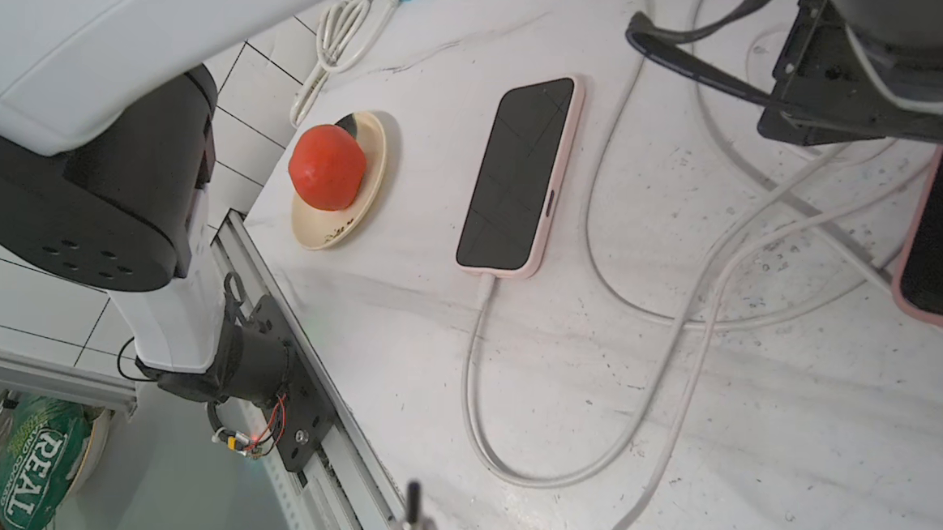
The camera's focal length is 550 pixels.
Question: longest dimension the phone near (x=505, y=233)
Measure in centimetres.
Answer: Probably 15.1cm.

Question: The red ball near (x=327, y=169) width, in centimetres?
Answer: About 7.2cm across.

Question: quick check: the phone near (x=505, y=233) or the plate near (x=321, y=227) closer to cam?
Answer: The phone sits closer.

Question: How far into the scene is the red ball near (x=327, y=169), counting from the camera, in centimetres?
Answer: I'd estimate 53.8cm.

